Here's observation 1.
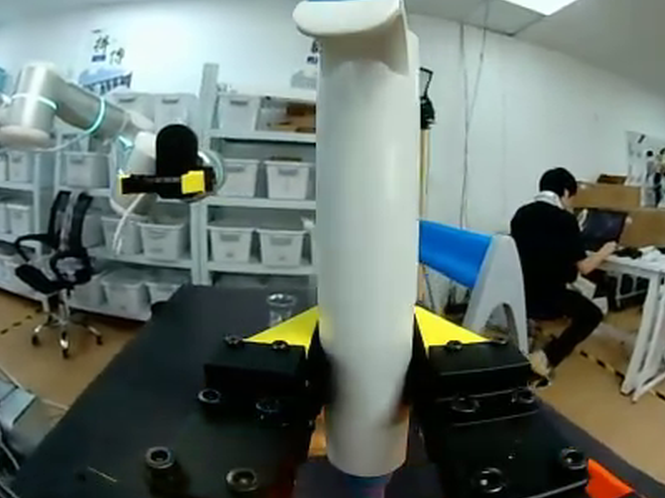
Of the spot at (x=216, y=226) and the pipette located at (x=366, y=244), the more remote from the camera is the spot at (x=216, y=226).
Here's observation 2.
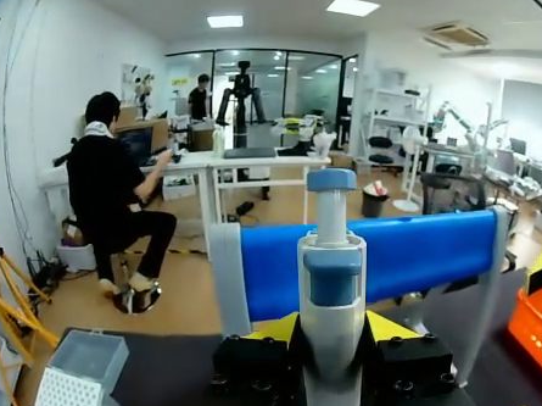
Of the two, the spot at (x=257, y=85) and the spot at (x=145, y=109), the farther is the spot at (x=257, y=85).
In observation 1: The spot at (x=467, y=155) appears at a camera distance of 9 feet.
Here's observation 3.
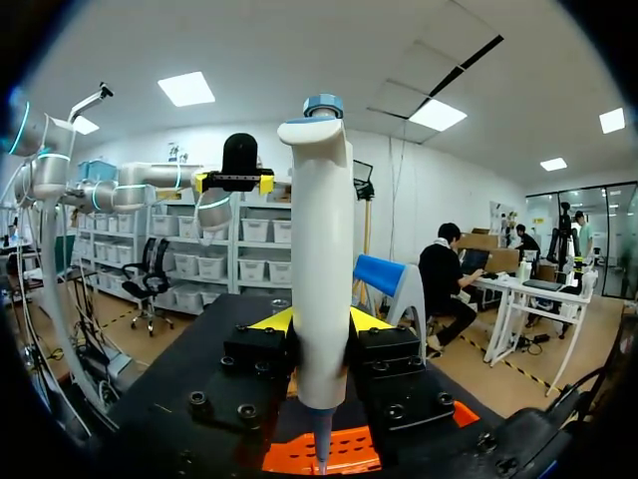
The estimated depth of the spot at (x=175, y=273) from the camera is 6 feet.
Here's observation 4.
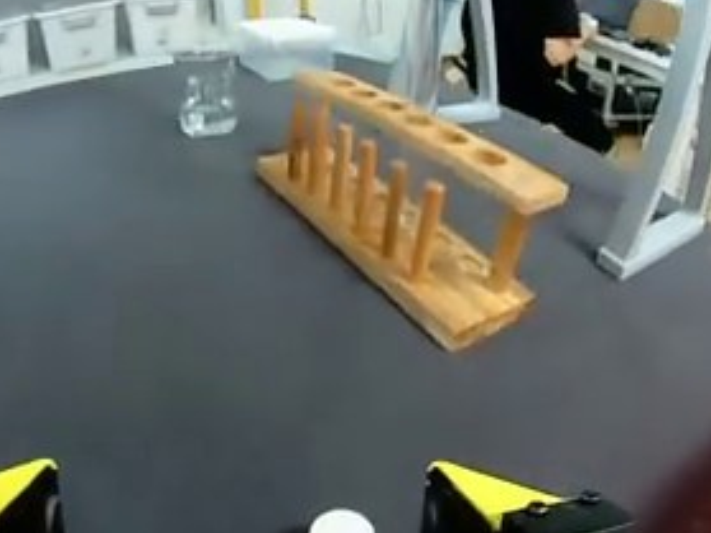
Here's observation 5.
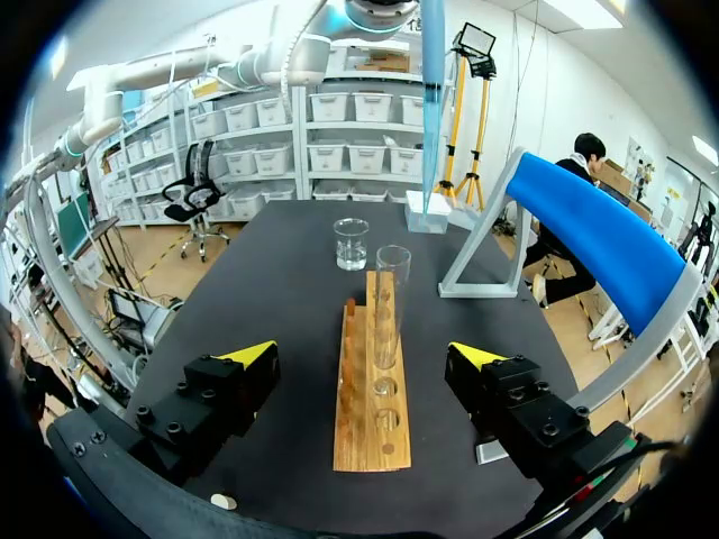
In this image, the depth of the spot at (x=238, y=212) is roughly 7 feet.
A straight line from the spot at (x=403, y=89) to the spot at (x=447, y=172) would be 3 feet long.
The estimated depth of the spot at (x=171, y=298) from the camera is 4 feet.
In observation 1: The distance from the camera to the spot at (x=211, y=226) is 7 feet.
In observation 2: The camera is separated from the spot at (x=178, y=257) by 6 feet.
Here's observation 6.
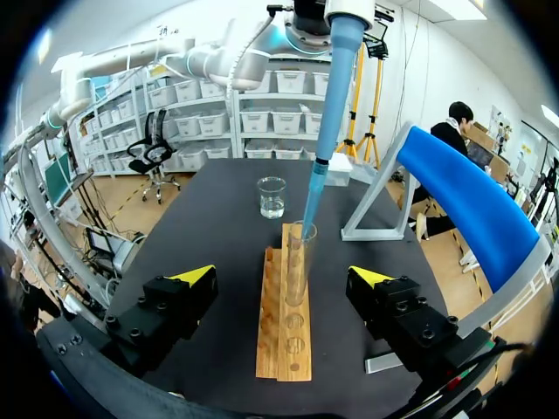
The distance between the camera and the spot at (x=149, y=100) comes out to 5 feet.
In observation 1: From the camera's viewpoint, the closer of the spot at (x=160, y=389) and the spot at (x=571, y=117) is the spot at (x=160, y=389).
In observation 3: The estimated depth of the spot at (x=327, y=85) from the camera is 6 feet.
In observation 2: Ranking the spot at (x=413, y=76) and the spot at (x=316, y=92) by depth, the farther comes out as the spot at (x=316, y=92).
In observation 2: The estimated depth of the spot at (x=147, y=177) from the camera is 4 feet.
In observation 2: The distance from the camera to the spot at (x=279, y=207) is 9 feet.
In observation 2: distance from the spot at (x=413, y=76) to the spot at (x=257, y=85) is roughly 11 feet
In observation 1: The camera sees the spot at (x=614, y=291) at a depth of 8 feet.
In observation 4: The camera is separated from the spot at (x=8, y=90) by 5 feet.
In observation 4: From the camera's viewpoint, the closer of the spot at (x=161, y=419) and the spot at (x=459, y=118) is the spot at (x=161, y=419).
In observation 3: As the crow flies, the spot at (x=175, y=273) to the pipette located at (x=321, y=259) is 8 feet.
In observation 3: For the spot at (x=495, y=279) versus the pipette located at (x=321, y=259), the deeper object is the spot at (x=495, y=279).
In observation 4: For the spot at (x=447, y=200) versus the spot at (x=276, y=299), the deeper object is the spot at (x=447, y=200).
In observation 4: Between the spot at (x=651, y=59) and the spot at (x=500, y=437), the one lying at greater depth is the spot at (x=651, y=59).
